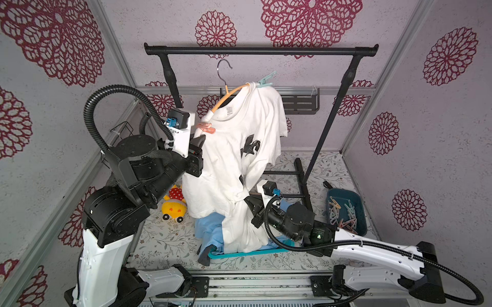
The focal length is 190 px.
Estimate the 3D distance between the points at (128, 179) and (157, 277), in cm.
38.2
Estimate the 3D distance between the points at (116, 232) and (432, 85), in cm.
104.2
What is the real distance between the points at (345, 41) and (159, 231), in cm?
118.3
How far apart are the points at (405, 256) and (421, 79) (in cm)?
69.5
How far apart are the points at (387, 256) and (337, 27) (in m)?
0.838
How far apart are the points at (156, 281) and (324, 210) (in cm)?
79.6
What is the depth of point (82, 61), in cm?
65.5
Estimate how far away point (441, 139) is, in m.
0.659
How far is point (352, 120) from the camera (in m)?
1.094
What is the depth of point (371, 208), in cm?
102.6
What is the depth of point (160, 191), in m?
0.345
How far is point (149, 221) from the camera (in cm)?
93.6
